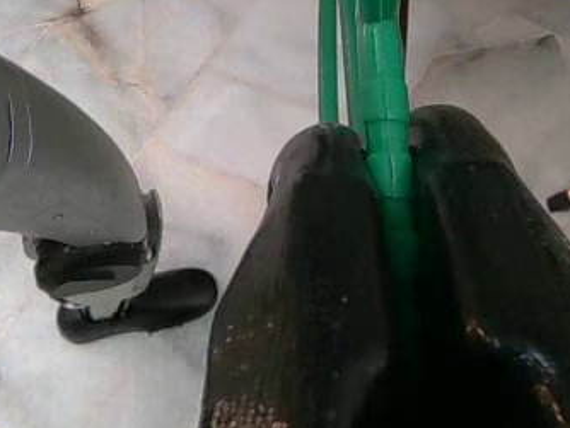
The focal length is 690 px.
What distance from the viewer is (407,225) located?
0.240 ft

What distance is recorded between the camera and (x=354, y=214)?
0.068m

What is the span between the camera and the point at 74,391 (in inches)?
31.32

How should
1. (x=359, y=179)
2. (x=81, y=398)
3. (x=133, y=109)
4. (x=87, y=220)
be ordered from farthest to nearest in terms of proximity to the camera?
1. (x=133, y=109)
2. (x=81, y=398)
3. (x=87, y=220)
4. (x=359, y=179)

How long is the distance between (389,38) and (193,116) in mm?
869

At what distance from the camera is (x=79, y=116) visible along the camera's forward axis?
0.380m

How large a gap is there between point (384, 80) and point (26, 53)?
3.243 feet

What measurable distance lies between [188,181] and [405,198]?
33.04 inches

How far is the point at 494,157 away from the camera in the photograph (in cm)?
7.5

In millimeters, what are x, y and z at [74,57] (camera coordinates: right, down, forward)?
(-294, -220, 975)

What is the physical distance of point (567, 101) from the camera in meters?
0.956

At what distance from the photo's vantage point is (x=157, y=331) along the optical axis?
2.692 feet

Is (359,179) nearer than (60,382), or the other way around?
(359,179)

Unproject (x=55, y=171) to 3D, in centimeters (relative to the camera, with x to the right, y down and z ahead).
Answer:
(-11.7, -2.2, 36.1)

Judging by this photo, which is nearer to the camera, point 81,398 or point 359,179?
point 359,179

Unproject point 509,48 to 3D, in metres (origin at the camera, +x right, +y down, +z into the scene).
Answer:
(0.332, -0.246, 0.990)

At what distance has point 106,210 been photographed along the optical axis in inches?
16.72

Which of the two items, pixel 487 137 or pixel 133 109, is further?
pixel 133 109

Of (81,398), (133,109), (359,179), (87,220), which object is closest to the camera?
(359,179)

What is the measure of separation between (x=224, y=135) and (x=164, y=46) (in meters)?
0.169

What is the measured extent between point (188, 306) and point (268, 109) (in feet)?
0.977

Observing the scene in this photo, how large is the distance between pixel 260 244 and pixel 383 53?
0.110 ft

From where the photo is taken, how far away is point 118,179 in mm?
424
